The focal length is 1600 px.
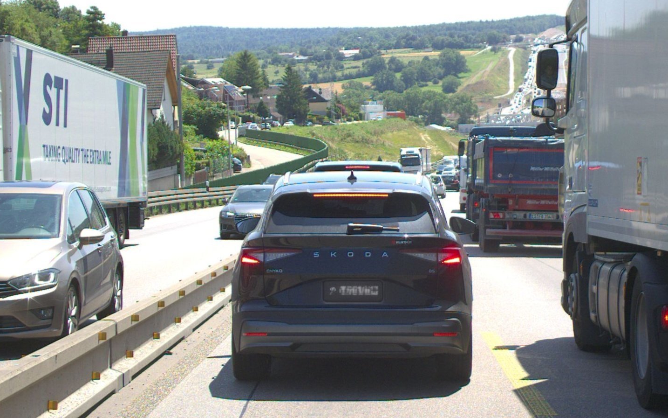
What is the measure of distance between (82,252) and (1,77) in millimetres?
11208

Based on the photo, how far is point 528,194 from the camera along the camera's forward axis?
33.5 metres

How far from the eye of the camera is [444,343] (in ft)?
35.3

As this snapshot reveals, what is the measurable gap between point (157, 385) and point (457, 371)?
2.37 metres

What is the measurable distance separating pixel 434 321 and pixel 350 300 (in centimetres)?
61

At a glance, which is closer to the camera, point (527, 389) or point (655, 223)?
point (655, 223)

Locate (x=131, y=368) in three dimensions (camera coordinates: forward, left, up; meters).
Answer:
(12.11, 1.53, -1.20)

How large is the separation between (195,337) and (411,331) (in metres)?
4.77

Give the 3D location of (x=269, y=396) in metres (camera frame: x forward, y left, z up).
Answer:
(11.45, 0.46, -1.33)

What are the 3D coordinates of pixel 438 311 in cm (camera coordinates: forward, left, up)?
(1114, -73, -71)

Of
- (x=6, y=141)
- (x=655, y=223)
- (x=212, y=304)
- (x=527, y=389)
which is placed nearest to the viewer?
(x=655, y=223)

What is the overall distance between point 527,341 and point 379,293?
181 inches

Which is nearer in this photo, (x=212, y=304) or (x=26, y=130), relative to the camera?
(x=212, y=304)

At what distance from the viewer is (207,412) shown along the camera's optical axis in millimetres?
10617

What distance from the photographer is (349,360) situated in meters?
11.3

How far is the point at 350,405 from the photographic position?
1101cm

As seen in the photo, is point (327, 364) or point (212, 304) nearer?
point (327, 364)

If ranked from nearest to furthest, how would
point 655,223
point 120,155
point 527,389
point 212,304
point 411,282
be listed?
point 655,223 → point 411,282 → point 527,389 → point 212,304 → point 120,155

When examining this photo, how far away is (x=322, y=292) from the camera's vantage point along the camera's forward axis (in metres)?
10.8

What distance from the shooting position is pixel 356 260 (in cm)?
1112

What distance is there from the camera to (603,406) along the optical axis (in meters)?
11.0

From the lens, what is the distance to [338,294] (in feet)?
36.5

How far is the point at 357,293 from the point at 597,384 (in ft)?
7.18
